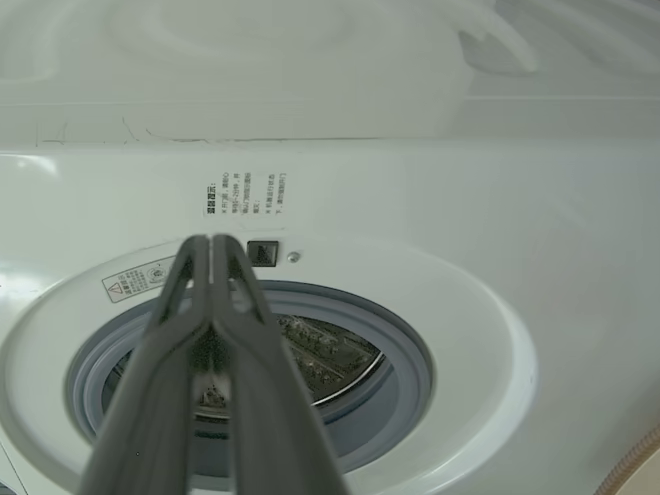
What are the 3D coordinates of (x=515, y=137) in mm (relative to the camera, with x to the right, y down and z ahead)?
(106, -65, 319)

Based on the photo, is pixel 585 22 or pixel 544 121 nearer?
pixel 544 121

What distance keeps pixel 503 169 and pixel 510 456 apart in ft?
1.206

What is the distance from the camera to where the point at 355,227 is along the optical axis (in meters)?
0.330

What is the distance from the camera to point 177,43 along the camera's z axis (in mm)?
400

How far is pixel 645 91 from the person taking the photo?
0.403 m

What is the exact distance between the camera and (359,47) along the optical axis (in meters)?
0.432

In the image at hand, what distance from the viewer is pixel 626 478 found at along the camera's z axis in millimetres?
524

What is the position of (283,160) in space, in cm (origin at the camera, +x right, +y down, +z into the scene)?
(-2.7, -5.1, 28.8)

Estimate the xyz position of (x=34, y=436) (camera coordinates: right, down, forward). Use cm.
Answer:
(-29.5, 19.5, 45.5)

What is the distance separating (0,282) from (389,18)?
444 millimetres

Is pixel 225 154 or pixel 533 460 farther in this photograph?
pixel 533 460

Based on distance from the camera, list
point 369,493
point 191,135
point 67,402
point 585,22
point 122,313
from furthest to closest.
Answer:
point 369,493, point 585,22, point 67,402, point 122,313, point 191,135

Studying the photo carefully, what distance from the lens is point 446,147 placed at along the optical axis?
0.308 metres

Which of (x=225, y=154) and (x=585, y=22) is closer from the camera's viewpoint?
(x=225, y=154)

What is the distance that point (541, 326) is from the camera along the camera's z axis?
1.423 ft

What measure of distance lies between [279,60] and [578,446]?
493 millimetres

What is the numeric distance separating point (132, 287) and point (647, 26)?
58.2cm

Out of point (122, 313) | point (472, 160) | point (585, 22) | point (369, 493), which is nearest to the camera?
point (472, 160)

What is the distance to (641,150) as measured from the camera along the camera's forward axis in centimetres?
34.0

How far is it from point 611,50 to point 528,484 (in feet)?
1.511

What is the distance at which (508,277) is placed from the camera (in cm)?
38.9

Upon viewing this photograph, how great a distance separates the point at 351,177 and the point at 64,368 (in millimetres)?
297
